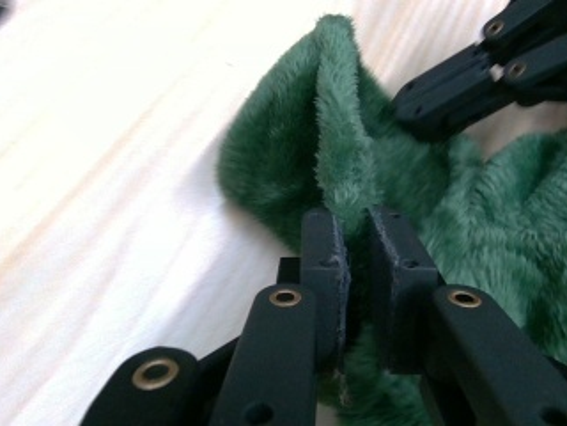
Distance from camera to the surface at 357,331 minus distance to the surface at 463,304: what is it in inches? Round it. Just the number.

1

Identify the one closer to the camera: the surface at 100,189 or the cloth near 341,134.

cloth near 341,134

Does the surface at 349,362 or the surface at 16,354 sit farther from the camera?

surface at 16,354

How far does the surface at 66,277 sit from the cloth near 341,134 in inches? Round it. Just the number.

4

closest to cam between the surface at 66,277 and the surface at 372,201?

surface at 372,201

